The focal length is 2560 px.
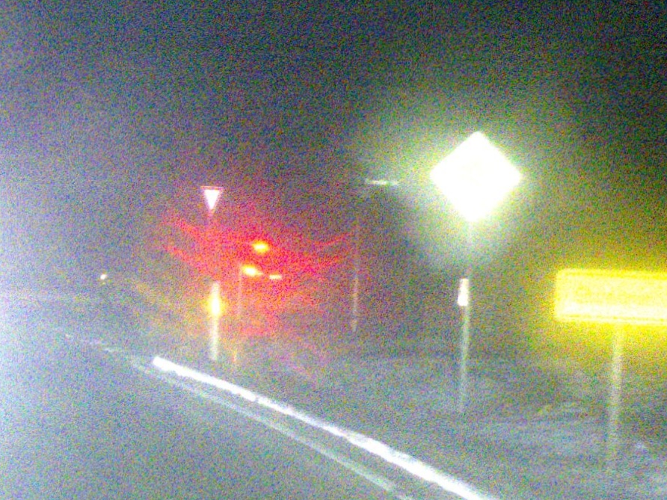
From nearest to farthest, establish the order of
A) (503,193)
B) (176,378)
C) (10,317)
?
(503,193) < (176,378) < (10,317)

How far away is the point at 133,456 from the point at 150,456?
134mm

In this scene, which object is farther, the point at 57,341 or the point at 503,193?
the point at 57,341

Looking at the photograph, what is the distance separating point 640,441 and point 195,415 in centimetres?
413

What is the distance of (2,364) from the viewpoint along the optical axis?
252 feet

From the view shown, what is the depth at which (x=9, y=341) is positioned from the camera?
76821 mm

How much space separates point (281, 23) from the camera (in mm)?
23410

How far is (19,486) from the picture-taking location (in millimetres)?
17260

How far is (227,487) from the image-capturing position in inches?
674

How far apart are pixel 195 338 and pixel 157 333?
0.50m

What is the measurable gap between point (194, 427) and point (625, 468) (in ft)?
12.9

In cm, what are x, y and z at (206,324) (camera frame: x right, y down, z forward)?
(-164, 96, 3316)

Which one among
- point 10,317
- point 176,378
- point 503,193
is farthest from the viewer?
point 10,317

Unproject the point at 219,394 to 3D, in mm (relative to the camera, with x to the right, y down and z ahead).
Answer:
(-1236, 1567, 27785)

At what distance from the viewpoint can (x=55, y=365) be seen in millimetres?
76908

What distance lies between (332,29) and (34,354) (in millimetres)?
54757

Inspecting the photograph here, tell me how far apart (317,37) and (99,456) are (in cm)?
572

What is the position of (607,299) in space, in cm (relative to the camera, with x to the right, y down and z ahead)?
(187, 33, 1761)

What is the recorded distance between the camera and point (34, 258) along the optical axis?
77011 mm

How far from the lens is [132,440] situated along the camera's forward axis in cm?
2108

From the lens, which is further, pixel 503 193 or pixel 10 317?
pixel 10 317

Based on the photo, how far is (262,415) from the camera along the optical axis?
79.8 ft
